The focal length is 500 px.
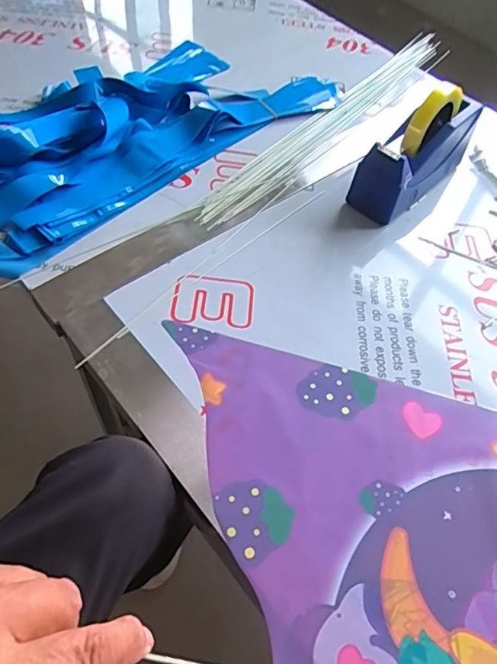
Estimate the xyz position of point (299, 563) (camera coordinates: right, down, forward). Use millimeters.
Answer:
(44, 199, 427)

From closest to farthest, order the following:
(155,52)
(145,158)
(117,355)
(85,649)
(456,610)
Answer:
(85,649), (456,610), (117,355), (145,158), (155,52)

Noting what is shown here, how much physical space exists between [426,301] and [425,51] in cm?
61.9

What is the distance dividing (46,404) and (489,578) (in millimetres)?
903

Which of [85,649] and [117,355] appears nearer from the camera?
[85,649]

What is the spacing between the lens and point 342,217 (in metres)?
0.673

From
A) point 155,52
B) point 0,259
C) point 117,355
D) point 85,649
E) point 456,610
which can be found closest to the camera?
point 85,649

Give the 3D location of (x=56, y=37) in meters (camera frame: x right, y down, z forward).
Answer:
(-0.353, -0.540, 0.909)

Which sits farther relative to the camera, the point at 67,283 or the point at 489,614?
the point at 67,283

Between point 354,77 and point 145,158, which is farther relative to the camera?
point 354,77

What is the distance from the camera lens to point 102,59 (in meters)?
0.919

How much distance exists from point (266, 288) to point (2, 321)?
669 mm

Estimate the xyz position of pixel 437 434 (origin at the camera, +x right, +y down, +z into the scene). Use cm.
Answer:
(19.2, 10.4, 50.4)

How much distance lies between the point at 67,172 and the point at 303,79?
441 millimetres

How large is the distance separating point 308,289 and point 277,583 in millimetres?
323

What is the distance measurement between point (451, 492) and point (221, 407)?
23.6 cm

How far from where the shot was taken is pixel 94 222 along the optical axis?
63.2 centimetres

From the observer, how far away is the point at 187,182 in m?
0.691

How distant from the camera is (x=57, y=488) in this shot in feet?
1.343

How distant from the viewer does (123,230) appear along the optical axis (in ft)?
2.076

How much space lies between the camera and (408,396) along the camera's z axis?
526 millimetres

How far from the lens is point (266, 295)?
58.8cm

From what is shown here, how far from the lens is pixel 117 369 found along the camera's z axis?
0.517 m
